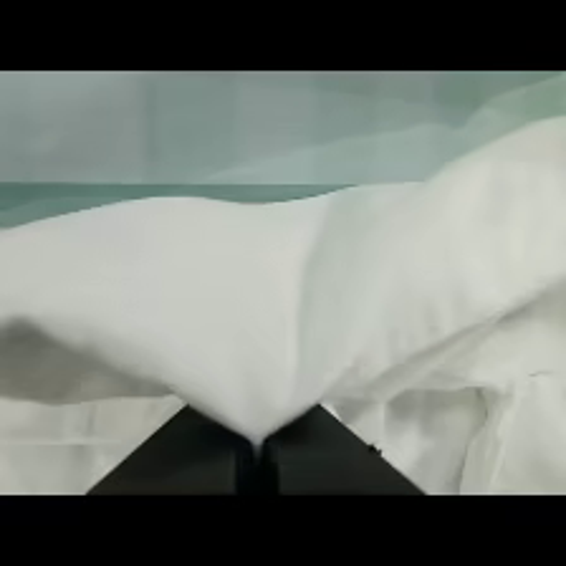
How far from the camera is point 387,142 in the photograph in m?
0.29

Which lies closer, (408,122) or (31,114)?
(31,114)

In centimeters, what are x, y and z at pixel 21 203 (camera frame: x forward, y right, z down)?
(19.6, -7.8, -2.9)

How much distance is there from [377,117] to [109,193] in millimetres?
136

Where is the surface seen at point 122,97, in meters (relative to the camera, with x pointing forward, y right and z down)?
(0.212, -0.049, -0.068)

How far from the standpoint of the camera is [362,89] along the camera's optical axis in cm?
27.6

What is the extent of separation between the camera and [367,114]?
27.9cm

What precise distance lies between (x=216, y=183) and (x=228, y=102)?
32mm

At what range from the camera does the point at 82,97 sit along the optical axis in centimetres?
20.4

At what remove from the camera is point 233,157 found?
9.47 inches

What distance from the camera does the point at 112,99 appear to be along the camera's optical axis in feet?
0.69

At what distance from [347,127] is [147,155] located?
98 mm

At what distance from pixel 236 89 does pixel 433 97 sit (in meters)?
0.12

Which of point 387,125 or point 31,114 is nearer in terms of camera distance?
point 31,114

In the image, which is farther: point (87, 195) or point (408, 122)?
point (408, 122)

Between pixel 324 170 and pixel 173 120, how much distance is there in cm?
7.5

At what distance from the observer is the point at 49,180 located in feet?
0.66

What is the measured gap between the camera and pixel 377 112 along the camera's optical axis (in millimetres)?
282

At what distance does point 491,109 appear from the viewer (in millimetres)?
330

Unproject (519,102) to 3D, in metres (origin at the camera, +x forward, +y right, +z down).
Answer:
(0.344, 0.145, -0.108)

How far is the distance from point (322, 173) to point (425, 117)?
0.240 ft
